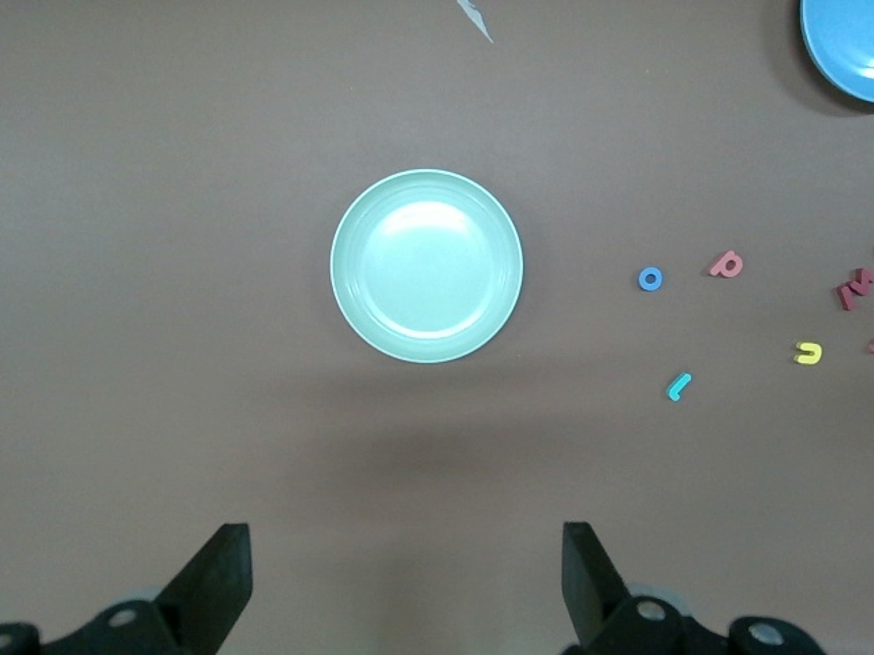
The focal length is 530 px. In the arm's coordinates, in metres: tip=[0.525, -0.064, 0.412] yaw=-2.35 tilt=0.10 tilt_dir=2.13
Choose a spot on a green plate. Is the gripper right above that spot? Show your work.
Green plate: at (426, 266)
Going straight down, the gripper lands at: (440, 318)
Gap right in the image: about -0.014 m
Gap up in the image: about 0.055 m
Image right, in the arm's axes = (cos(yaw), sin(yaw)) = (cos(-2.35), sin(-2.35)) = (-0.703, -0.711)
Image up, in the arm's axes = (-sin(yaw), cos(yaw)) = (0.711, -0.703)
Move = gap right * image right + gap up * image up = -0.014 * (-0.703, -0.711) + 0.055 * (0.711, -0.703) = (0.049, -0.029) m
New position = tip + move = (0.525, -0.064) + (0.049, -0.029) = (0.574, -0.093) m
Distance to move = sqrt(0.049^2 + (-0.029)^2) = 0.057 m
Lined up (within 0.02 m)? 0.057 >= 0.02, so no
